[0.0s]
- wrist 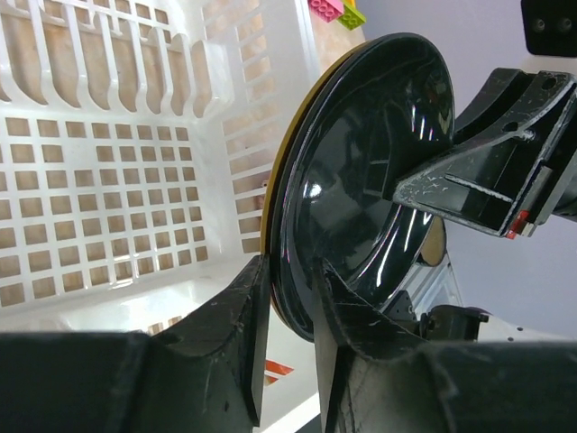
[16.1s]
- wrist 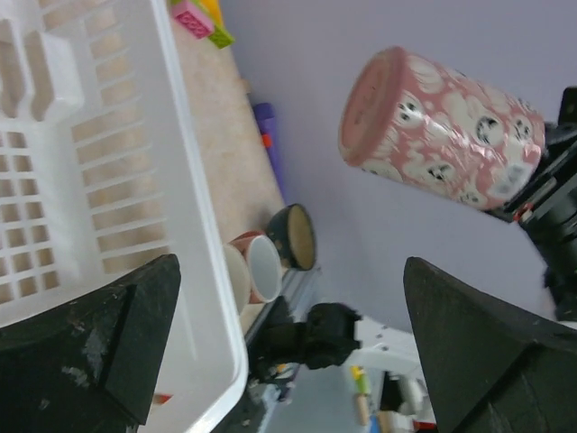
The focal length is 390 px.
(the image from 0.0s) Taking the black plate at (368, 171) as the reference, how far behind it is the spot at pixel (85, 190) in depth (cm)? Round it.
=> 11
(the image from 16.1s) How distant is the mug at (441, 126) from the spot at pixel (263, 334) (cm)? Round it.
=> 47
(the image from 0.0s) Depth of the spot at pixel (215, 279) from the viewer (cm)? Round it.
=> 37
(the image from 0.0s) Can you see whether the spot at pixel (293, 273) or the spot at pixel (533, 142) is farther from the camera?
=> spot at pixel (533, 142)
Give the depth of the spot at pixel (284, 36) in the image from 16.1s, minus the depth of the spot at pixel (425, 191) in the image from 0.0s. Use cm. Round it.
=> 53
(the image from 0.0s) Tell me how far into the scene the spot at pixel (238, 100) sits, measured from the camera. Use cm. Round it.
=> 37
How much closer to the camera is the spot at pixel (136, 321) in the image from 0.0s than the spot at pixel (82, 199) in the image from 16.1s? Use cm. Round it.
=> 5
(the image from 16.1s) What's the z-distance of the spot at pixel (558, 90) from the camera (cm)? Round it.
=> 65
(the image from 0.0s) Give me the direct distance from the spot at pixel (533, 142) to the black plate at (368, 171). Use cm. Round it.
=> 11
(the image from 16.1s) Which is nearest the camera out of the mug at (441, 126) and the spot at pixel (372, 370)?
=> mug at (441, 126)
